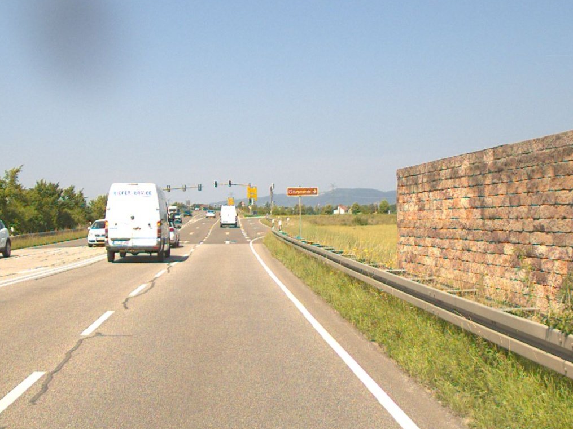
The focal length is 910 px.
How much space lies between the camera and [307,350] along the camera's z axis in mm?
10769

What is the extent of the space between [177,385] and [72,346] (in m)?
3.02

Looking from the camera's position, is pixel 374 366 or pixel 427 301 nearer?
pixel 374 366

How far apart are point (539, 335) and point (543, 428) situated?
2.81 ft

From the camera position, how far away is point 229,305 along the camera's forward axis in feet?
52.5

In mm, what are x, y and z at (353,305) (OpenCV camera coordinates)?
(1083, 1406, 14922)

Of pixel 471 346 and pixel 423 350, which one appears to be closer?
pixel 471 346

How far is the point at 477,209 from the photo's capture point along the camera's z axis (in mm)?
13451

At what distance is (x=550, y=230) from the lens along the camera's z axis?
428 inches

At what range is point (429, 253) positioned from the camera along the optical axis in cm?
1598

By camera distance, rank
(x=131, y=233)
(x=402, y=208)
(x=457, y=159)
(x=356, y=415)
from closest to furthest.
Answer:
(x=356, y=415) < (x=457, y=159) < (x=402, y=208) < (x=131, y=233)

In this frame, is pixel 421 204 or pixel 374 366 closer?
pixel 374 366

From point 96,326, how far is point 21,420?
20.2 ft

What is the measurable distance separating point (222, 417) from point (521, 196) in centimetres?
620

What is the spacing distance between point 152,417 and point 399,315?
5350mm

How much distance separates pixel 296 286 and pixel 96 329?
881 cm

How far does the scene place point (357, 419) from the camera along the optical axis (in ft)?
23.1

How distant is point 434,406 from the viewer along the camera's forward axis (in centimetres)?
753

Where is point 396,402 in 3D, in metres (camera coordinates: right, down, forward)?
(0.91, 1.50, 7.69)

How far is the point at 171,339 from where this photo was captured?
11503 mm

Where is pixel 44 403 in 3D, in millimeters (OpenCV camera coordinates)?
(-2005, 1500, 7488)

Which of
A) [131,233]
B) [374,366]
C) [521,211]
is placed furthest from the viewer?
[131,233]

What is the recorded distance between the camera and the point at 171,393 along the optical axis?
7.95 metres
